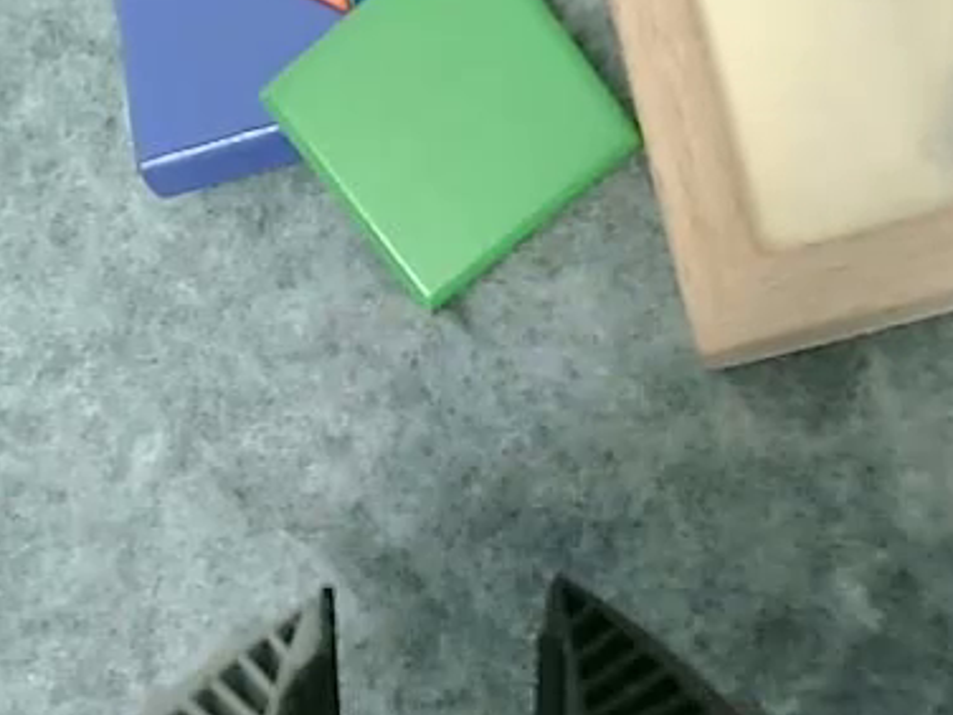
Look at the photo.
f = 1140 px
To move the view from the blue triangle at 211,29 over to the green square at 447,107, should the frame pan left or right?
right
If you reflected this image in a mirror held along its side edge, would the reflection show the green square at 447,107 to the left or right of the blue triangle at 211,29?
left
